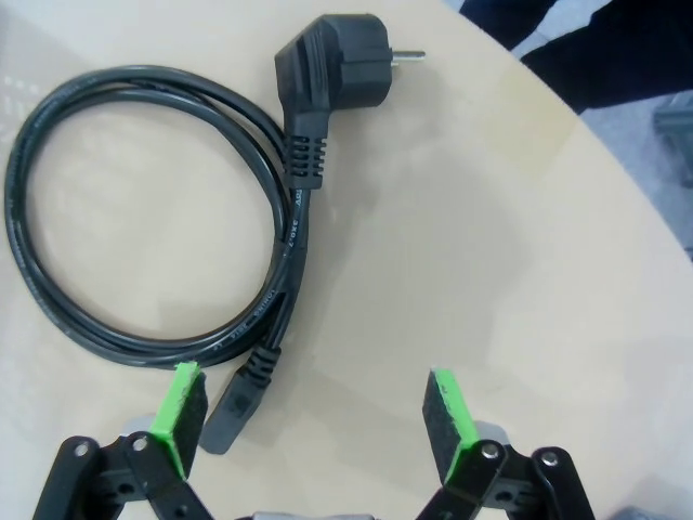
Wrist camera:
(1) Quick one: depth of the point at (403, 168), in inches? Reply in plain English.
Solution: The point at (403, 168) is at a depth of 6.3in.
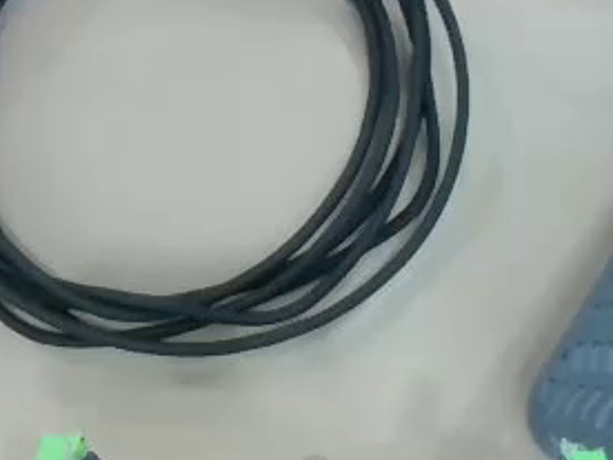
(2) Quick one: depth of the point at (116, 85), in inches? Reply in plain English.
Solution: The point at (116, 85) is at a depth of 9.9in.
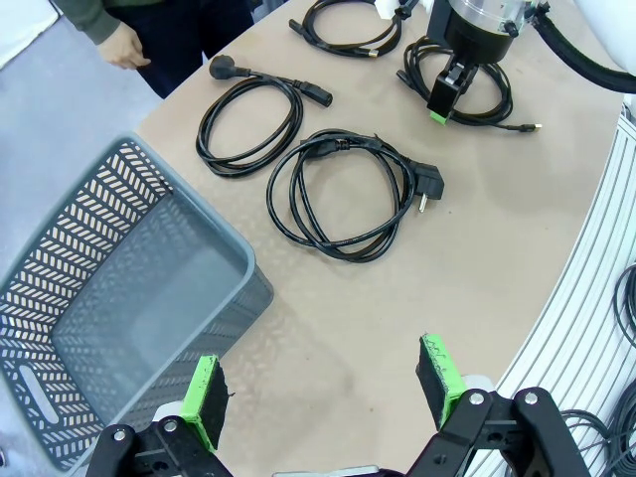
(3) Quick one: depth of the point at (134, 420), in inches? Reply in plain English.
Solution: The point at (134, 420) is at a depth of 10.6in.
